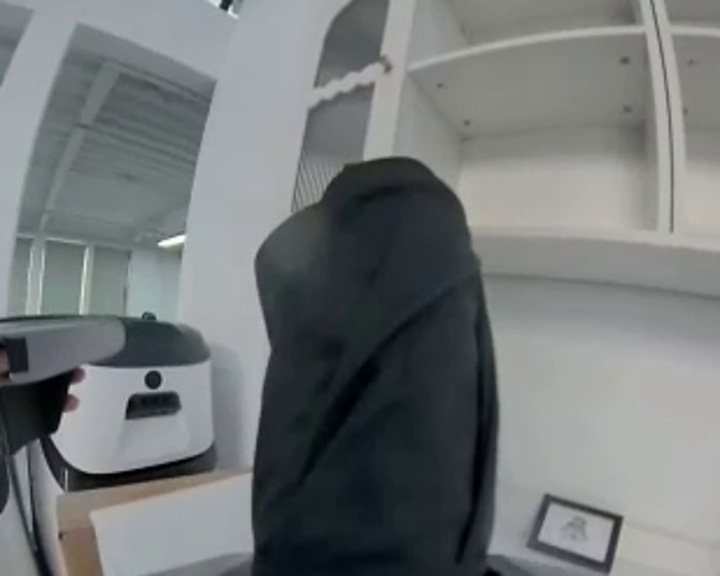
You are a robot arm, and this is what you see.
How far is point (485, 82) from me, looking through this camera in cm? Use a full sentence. From the lens, point (485, 82) is about 60.0 centimetres away.
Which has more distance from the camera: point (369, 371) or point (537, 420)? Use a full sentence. Between point (369, 371) and point (537, 420), the one that lies farther from the camera is point (537, 420).
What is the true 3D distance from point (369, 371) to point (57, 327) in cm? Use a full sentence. A straight line from point (369, 371) to point (57, 327) would be 19.9 centimetres long.
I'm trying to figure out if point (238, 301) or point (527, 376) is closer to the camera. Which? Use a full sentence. Comparing point (238, 301) and point (527, 376), the smaller distance from the camera belongs to point (527, 376).
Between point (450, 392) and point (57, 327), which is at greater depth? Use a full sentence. Checking point (450, 392) against point (57, 327), the farther from the camera turns out to be point (57, 327).
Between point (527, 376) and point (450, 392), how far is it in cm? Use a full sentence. Taking depth into account, point (450, 392) and point (527, 376) are 63.4 centimetres apart.
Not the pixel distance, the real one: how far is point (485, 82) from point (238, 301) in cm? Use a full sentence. Between point (485, 82) and point (238, 301), the distance is 103.4 centimetres.
